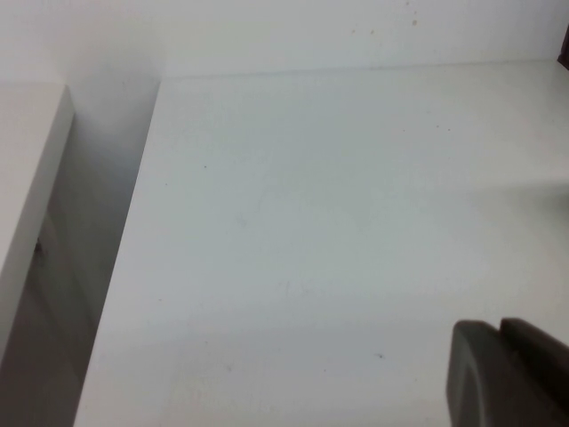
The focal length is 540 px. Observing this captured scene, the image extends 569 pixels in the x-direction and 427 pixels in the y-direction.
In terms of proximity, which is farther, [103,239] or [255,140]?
[103,239]

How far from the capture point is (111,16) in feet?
1.611

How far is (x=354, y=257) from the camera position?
0.349m

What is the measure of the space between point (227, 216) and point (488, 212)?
18.5 centimetres

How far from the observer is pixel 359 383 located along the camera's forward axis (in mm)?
280

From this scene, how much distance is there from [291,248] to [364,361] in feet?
0.312

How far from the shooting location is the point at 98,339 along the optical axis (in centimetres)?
30.0

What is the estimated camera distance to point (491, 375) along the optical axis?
0.087 m

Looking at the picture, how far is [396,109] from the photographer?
0.493 m

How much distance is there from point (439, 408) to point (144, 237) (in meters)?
0.212

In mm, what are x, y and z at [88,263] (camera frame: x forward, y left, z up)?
(691, 246, -56)

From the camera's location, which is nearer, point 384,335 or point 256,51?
point 384,335

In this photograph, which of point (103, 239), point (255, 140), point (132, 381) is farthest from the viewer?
point (103, 239)

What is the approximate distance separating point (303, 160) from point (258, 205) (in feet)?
0.219

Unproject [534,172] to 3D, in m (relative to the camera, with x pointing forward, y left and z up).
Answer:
(0.420, -0.197, 0.037)

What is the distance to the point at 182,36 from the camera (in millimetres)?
510

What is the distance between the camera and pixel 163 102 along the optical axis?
0.500 m

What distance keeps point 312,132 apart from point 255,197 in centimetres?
10.0

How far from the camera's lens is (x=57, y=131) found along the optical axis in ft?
1.579

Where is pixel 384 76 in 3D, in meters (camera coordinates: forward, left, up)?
(0.542, -0.104, 0.145)

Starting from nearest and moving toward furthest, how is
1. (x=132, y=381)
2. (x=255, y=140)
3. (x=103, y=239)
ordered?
(x=132, y=381) → (x=255, y=140) → (x=103, y=239)

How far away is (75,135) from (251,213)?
0.281 meters
